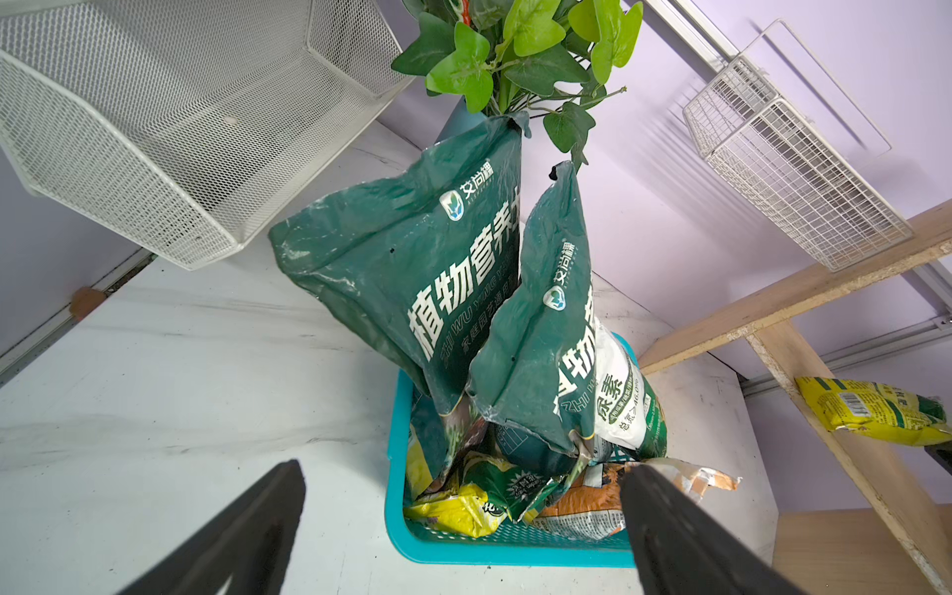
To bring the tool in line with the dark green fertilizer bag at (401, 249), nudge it left.
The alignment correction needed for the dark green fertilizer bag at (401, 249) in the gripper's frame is 3.5 cm left and 3.0 cm up.
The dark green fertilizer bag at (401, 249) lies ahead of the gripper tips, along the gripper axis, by 9.9 cm.
